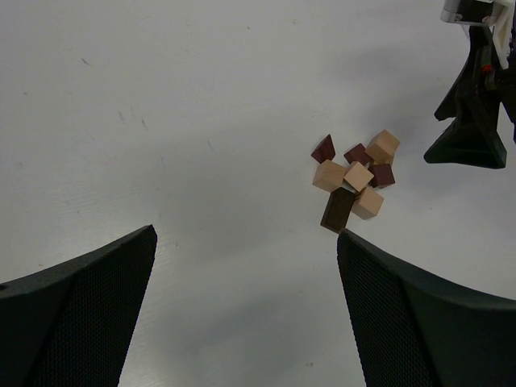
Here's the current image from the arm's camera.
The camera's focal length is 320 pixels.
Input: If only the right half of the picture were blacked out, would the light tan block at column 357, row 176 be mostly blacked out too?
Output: yes
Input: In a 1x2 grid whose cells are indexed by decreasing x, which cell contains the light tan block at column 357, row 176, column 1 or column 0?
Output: column 0
